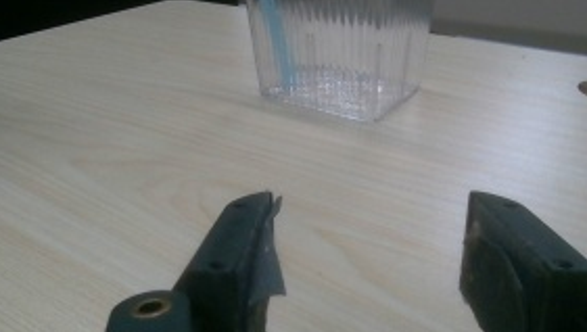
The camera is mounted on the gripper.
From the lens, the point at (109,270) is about 193 mm away.
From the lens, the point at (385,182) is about 239 mm away.
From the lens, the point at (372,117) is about 296 mm away.
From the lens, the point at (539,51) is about 415 mm away.
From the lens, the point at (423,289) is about 173 mm away.
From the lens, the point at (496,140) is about 272 mm away.
